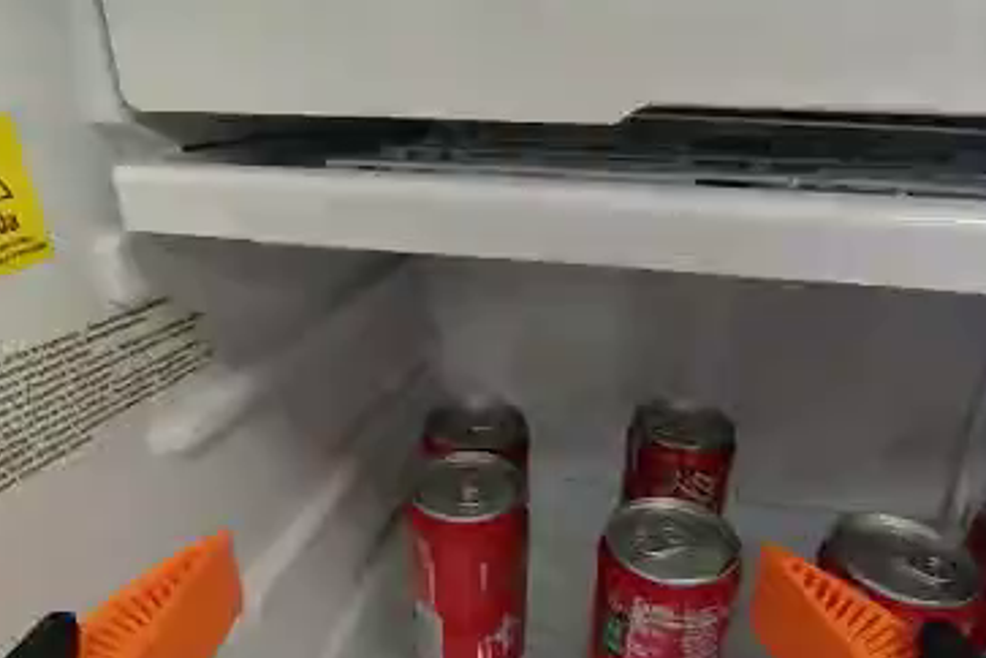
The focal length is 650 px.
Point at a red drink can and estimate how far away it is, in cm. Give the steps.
Location: (482, 422)
Edge pixels: (427, 421), (528, 439)
Size in the image = √((528 - 427)² + (439 - 421)²) = 103 px
True size ≈ 5.5 cm
Depth = focal length × true size / size in the image = 650 × 5.5 / 103 = 34.7 cm
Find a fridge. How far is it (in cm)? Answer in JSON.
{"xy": [137, 112], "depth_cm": 16.8}
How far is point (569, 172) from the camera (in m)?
0.152
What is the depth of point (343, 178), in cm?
15.3
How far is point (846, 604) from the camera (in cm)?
14.8
